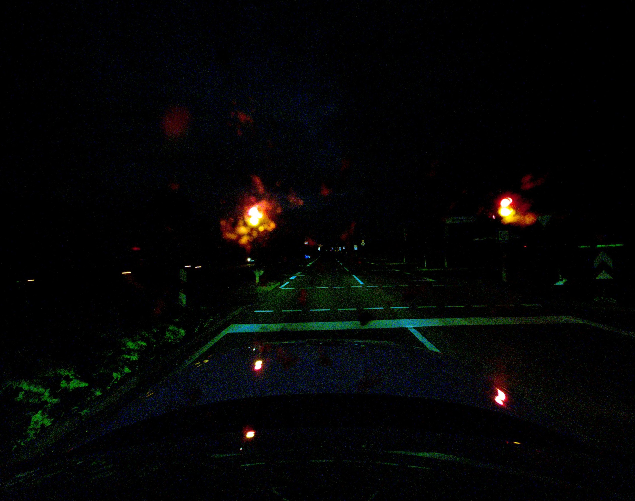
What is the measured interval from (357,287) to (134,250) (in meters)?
10.7

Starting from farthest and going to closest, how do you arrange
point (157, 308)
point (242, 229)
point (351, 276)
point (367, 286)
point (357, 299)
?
point (351, 276)
point (242, 229)
point (367, 286)
point (357, 299)
point (157, 308)

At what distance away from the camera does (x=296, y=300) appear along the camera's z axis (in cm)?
742

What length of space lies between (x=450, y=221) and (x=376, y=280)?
955cm

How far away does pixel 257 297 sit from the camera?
25.6ft

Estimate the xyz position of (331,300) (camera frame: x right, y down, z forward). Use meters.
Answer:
(0.29, 1.58, 7.40)

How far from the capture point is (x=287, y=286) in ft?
34.5

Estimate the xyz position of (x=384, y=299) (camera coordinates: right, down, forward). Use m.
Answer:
(1.89, 1.51, 7.26)

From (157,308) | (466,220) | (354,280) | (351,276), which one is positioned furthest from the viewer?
(466,220)

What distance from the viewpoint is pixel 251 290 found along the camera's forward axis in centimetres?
909

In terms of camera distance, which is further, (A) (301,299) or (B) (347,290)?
(B) (347,290)

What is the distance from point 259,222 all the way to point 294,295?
4448mm

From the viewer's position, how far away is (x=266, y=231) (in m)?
11.0

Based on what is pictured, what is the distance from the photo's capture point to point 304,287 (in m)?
9.78

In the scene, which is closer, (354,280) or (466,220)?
(354,280)

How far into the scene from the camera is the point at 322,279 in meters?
12.5

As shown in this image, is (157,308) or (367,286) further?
(367,286)

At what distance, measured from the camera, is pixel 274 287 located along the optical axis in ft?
32.5

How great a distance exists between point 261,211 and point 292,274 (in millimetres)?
5763

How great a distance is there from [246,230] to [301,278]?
4238 mm

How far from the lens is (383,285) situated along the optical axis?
1017cm

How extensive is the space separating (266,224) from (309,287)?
139 inches

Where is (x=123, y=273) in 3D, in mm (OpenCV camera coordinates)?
(-9677, 1191, 11565)
